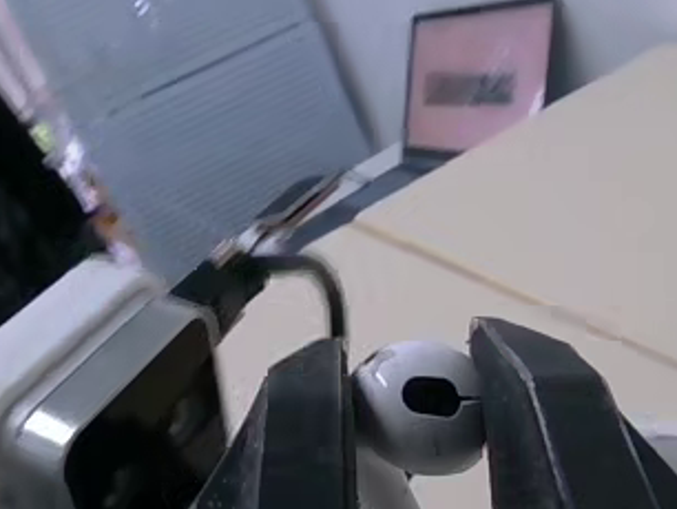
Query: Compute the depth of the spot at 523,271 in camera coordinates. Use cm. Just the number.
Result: 57.5
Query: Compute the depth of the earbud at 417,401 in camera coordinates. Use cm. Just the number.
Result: 9.8
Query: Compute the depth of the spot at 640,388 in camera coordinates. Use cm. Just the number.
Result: 43.1
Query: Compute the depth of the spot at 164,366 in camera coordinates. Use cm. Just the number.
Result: 14.5
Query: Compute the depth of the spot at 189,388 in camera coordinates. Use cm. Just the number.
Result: 15.3
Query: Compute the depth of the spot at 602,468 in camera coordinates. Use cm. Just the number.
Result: 7.0
